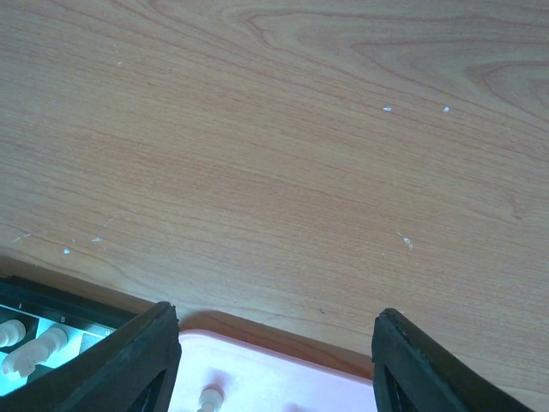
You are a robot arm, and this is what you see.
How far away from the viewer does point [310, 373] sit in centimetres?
22.5 centimetres.
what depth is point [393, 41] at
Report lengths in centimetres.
20.4 centimetres.
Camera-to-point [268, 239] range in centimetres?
22.2 centimetres.
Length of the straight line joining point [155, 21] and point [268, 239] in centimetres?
15.9 centimetres.
